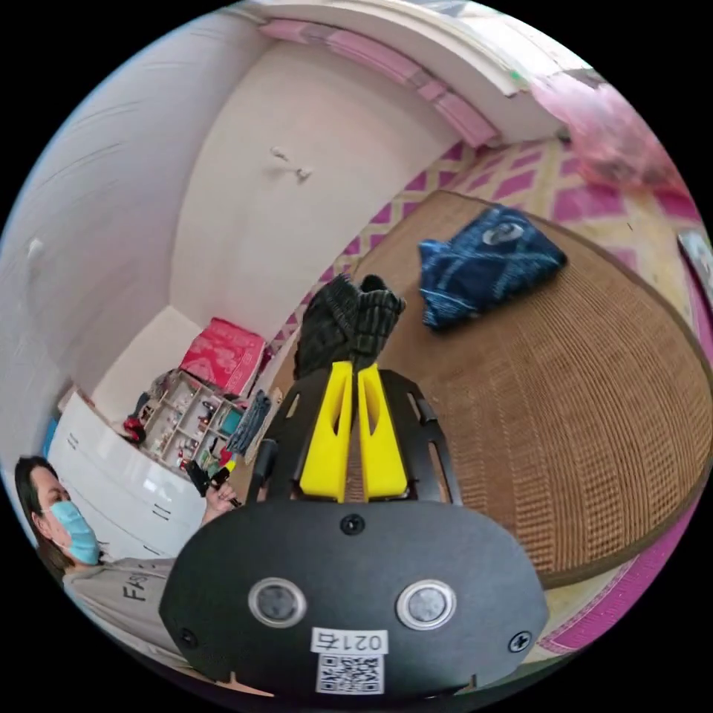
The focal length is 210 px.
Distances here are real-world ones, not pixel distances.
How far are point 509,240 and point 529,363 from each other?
0.24 meters

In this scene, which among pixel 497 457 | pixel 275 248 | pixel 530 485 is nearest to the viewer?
pixel 530 485

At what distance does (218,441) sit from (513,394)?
11.578 feet

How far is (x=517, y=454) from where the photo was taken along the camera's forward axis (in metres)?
0.20

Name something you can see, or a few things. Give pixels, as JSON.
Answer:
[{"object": "mat", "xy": [593, 416]}, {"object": "jeans", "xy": [348, 326]}, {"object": "person", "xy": [119, 586]}]

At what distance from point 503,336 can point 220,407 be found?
3.54m

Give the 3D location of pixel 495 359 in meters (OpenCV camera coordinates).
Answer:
(0.214, -0.004, 0.292)

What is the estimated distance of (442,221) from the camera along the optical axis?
0.83 m

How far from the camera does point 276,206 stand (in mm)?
1695

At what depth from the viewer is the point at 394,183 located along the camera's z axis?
142.5 cm

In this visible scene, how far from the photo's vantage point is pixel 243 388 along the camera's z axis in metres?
2.80

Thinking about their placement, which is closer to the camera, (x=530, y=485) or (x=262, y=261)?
(x=530, y=485)

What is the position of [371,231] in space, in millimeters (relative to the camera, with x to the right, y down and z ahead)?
(113, -1249, 1791)

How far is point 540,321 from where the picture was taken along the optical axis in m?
0.25

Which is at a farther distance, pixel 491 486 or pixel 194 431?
pixel 194 431

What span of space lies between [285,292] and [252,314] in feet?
2.57

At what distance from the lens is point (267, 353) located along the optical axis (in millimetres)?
3325

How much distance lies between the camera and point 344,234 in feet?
6.11
